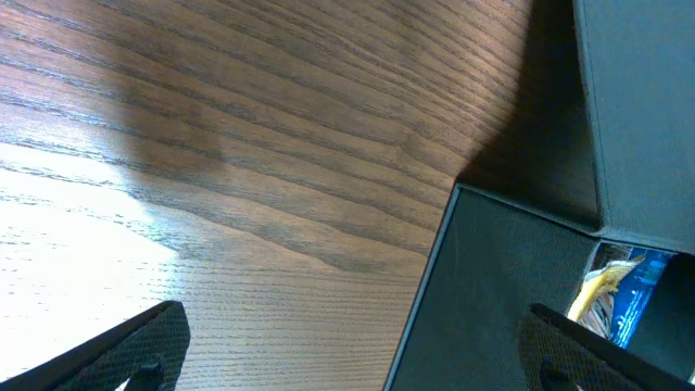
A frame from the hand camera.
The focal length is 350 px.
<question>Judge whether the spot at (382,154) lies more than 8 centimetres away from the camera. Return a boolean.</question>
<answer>true</answer>
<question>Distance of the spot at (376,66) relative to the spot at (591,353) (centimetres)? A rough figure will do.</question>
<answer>14</answer>
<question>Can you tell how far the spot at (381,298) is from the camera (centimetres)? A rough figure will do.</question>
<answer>21</answer>
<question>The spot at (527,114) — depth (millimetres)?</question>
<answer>214</answer>
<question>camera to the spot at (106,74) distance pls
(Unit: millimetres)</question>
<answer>121</answer>
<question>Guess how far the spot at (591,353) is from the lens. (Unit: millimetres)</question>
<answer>67</answer>
